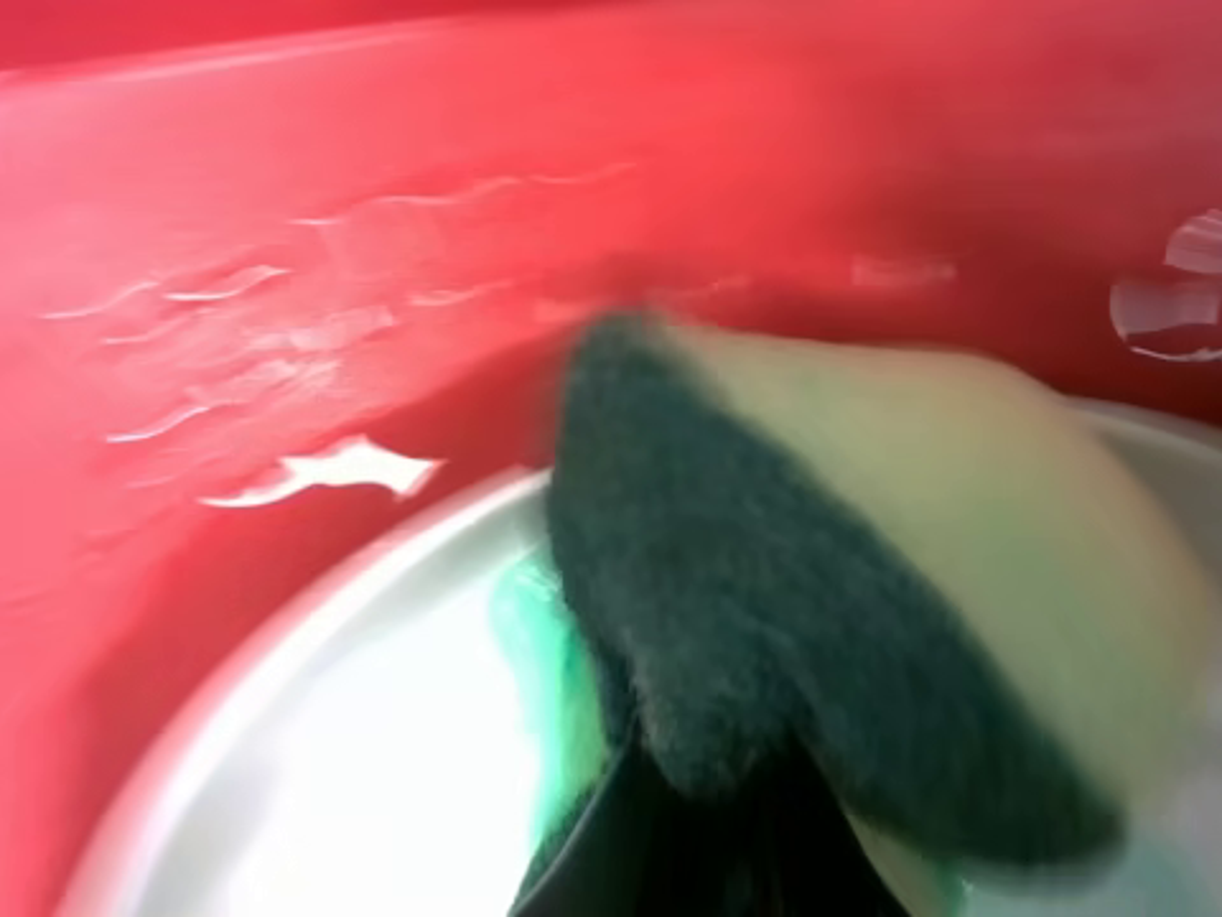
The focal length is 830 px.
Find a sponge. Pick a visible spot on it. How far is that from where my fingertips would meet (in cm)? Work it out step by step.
Where the fingertips would meet: pixel (711, 753), depth ≈ 9.5 cm
Sponge: pixel (884, 584), depth ≈ 9.5 cm
Forward = object depth - fingertip depth = 9.5 - 9.5 = 0.0 cm
Right of the fingertips ≈ 2.0 cm
Down from the fingertips ≈ -2.0 cm
Distance = √(forward² + right² + down²) = √(0.0² + 2.0² + (-2.0)²) = 2.8 cm
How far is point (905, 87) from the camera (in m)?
0.093
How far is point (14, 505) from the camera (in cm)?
10.2
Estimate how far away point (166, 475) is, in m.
0.100
